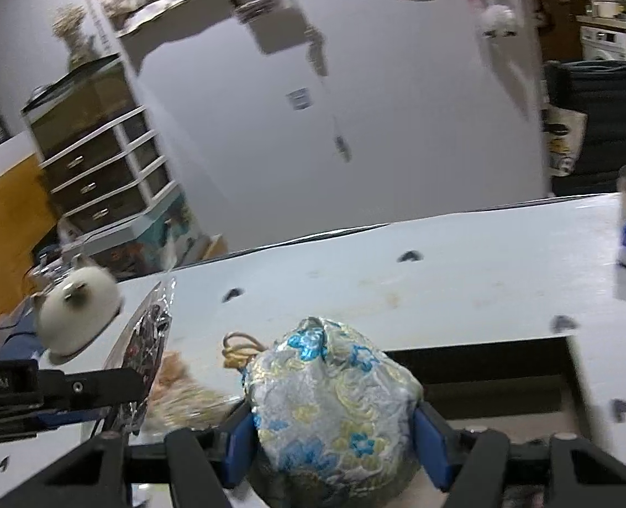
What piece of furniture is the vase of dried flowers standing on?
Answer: a small drawer unit
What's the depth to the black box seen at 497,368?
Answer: 0.288 m.
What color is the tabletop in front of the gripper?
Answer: white
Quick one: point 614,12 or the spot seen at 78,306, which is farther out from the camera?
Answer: Point 614,12.
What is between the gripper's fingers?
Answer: a silvery floral fabric pouch
